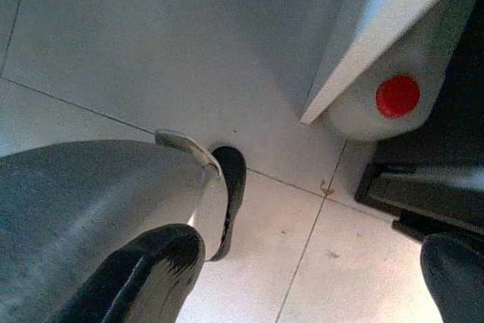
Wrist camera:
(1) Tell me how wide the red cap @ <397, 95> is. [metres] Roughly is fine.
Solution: 0.05 metres
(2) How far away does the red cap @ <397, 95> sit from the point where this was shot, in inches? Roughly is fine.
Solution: 16 inches
